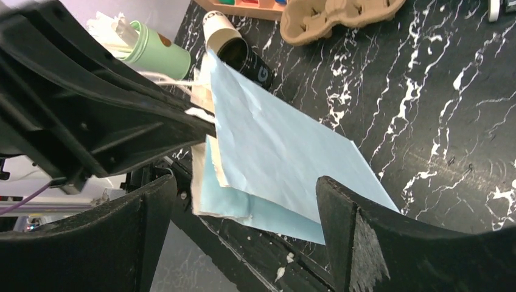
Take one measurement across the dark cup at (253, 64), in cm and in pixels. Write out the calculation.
Physical size ≈ 11.8 cm
Edge pixels: (224, 44), (272, 78)
Size in pixels = √((272 - 224)² + (78 - 44)²) = 59 px
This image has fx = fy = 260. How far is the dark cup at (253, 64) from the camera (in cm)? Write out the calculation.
Distance = focal length × physical size / size in pixels = 260 × 11.8 / 59 = 52.0 cm
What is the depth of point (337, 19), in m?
0.44
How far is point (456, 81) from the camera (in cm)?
36.9
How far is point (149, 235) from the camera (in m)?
0.11
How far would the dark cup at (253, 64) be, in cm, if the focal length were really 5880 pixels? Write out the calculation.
Distance = focal length × physical size / size in pixels = 5880 × 11.8 / 59 = 1176.0 cm
